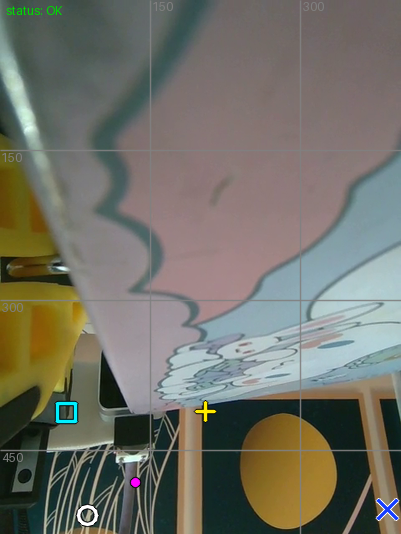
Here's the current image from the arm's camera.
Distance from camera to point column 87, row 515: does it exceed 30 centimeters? yep
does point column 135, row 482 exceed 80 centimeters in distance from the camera nope
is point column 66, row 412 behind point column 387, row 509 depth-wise nope
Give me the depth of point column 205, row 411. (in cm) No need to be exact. roughly 61 centimeters
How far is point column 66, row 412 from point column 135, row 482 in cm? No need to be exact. roughly 52 centimeters
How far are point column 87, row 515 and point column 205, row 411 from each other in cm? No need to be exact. roughly 25 centimeters
